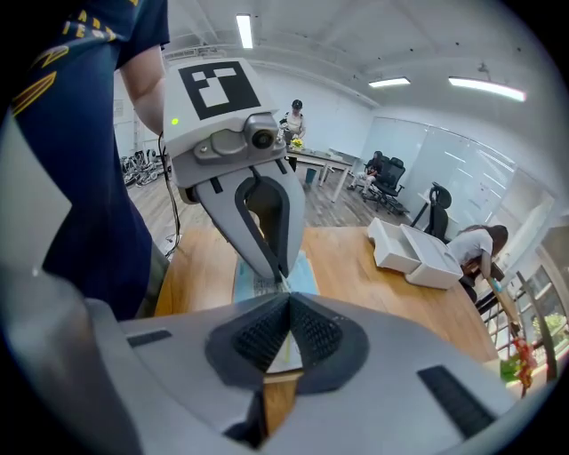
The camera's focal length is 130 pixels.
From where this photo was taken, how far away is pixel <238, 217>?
~11.6 centimeters
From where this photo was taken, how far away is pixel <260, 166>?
~12.7 centimeters
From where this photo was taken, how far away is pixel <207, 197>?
~10.8 centimeters
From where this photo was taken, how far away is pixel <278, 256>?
~12.4 centimeters
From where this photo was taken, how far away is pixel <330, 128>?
~364.5 centimeters
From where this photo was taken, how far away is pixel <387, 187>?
~256.4 centimeters
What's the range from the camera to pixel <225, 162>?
~11.1 centimeters
